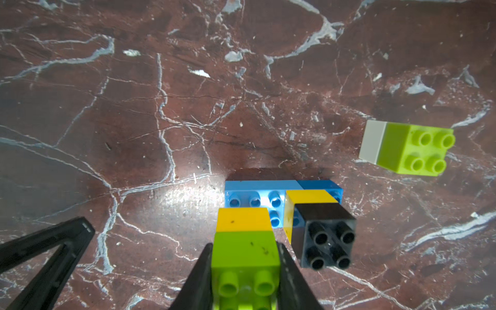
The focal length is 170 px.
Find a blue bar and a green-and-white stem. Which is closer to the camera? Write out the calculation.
Blue bar: pixel (254, 186), depth ≈ 14.2 cm
Green-and-white stem: pixel (408, 146), depth ≈ 11.6 cm
Depths: 11.6 < 14.2
Closer to the camera: green-and-white stem
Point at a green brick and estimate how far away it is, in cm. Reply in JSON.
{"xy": [244, 259], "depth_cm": 7.7}
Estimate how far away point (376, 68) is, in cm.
14.1
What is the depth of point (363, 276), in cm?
18.8
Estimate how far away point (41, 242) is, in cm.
10.7
